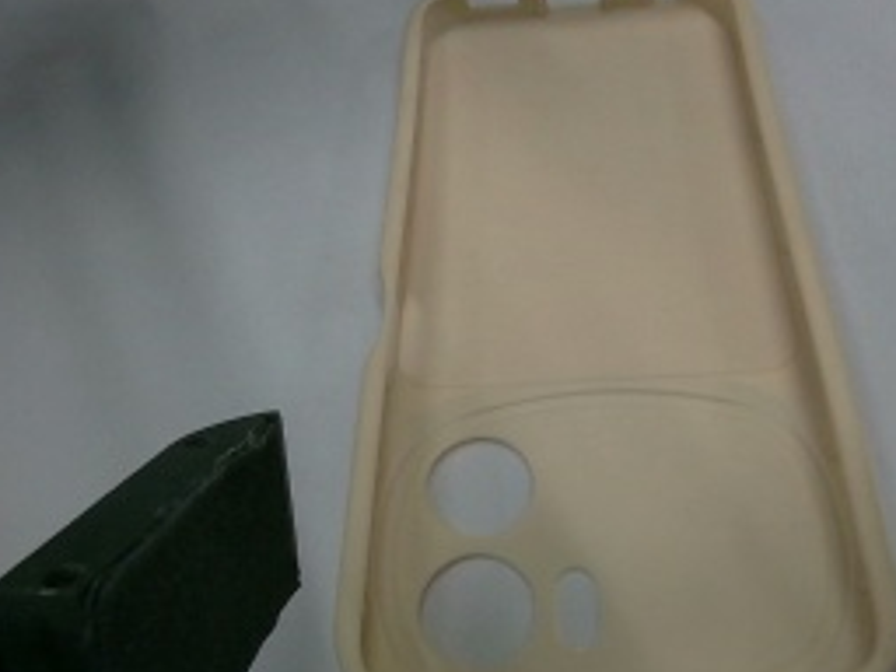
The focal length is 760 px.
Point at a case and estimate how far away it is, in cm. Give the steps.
Position in the image: (607, 292)
Opposite edges: (368, 367), (833, 347)
Span in the image = √((833 - 368)² + (367 - 347)²) = 465 px
Real span ≈ 8.6 cm
Depth = focal length · real span / span in the image = 760 · 8.6 / 465 = 14.1 cm
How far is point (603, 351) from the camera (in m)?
0.143
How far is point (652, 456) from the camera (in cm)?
13.1
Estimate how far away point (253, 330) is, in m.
0.151
